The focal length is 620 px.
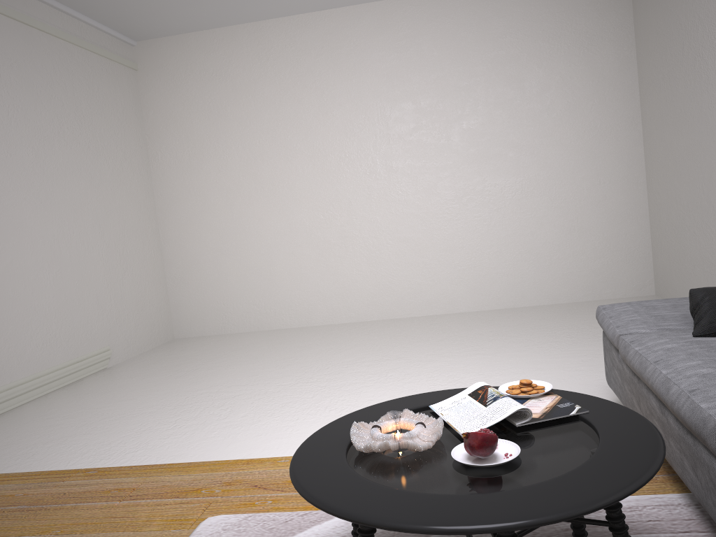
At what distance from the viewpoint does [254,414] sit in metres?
3.62

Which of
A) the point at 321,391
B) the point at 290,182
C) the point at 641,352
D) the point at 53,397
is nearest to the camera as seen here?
the point at 641,352

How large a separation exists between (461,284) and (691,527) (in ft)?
14.9

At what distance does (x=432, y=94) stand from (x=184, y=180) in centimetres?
278

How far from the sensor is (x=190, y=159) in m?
6.63

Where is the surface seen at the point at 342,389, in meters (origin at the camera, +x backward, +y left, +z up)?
(-3.94, 0.26, -0.77)

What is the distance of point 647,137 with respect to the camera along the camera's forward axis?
5.85 meters

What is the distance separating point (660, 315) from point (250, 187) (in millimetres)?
4760

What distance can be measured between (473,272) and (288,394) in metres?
2.91

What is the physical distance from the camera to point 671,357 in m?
2.16

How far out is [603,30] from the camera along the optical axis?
5.94 m

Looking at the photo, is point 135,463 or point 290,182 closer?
point 135,463

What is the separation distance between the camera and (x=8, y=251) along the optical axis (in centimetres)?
452

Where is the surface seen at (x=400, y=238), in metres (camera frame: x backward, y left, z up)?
(-6.40, -0.18, 0.31)

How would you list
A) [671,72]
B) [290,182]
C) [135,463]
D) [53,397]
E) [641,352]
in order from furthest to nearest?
[290,182]
[671,72]
[53,397]
[135,463]
[641,352]

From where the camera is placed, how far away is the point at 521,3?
6022 millimetres

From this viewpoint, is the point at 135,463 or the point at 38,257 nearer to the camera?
the point at 135,463

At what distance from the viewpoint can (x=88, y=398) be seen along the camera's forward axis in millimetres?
4511

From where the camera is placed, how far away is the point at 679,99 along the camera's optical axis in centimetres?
488

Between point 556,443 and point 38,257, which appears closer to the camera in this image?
point 556,443

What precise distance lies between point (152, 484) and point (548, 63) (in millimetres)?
5166

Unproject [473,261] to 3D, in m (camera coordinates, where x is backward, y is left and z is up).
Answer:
(-6.32, -0.93, 0.08)

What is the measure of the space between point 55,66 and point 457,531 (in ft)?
18.1
